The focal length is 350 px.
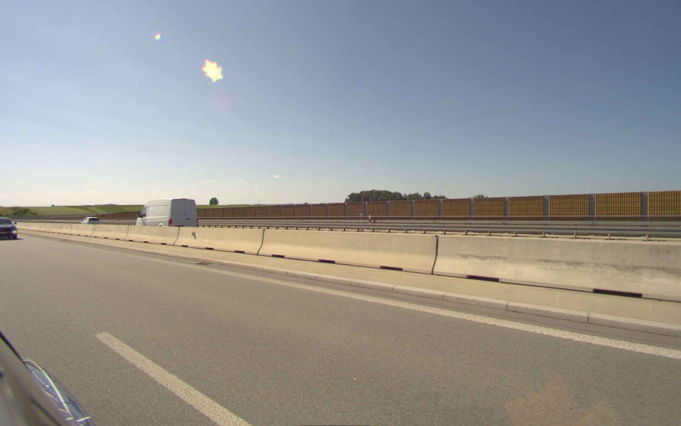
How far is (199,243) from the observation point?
13.9 meters

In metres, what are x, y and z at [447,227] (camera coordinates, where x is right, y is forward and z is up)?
(6.65, 21.05, -0.87)

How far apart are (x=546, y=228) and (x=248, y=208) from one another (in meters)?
27.3

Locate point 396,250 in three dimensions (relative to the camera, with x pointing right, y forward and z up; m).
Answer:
(1.39, 8.08, -0.85)

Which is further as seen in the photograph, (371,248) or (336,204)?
(336,204)

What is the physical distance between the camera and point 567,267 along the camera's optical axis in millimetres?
5855

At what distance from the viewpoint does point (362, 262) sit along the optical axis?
8526mm

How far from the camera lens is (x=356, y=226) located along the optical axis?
2565 centimetres

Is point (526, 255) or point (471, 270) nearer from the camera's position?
point (526, 255)

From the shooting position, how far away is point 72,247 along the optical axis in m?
18.6

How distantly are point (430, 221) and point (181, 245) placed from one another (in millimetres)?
14357

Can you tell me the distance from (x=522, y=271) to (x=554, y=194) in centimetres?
1509

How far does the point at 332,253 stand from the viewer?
9268 mm

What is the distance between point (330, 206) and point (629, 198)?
18.9m

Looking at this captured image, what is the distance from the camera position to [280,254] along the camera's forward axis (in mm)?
10506

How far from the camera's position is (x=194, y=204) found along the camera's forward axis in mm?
20364

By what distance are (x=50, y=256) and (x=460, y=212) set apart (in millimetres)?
20776

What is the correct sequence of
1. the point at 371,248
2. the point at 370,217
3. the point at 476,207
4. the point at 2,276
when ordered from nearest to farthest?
the point at 371,248 < the point at 2,276 < the point at 476,207 < the point at 370,217

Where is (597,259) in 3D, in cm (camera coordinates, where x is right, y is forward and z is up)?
(419, 565, -74)

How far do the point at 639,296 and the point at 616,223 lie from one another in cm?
1373

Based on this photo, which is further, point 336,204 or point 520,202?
point 336,204

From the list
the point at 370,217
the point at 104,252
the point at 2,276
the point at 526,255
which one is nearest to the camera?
the point at 526,255

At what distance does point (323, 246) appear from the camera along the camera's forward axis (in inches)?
378
